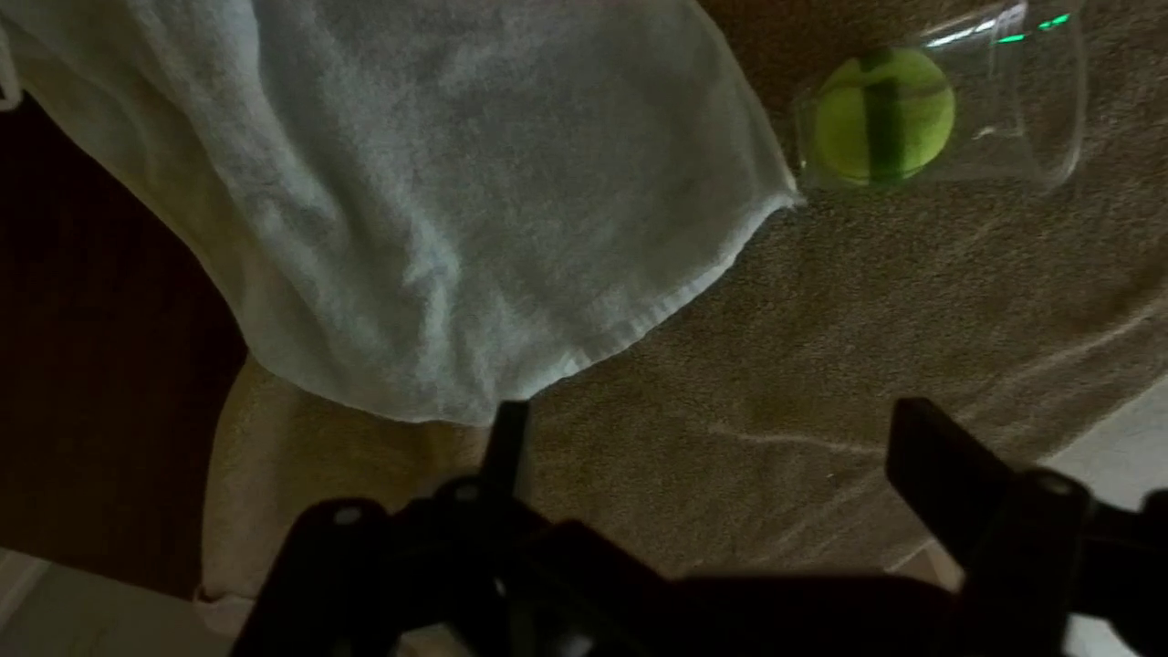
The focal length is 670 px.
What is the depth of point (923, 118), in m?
0.30
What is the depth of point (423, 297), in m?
0.39
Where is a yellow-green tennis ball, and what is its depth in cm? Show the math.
Pixel: (886, 108)
Edges: (884, 48), (884, 182)
Apparent span = 182 - 48 = 134 px
Physical span: about 6.0 cm
Distance = focal length * physical span / apparent span = 670 * 6.0 / 134 = 30.0 cm
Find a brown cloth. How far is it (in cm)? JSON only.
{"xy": [971, 295], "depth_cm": 43.0}
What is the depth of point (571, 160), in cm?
36.9
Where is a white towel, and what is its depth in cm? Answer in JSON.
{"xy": [460, 179], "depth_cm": 37.0}
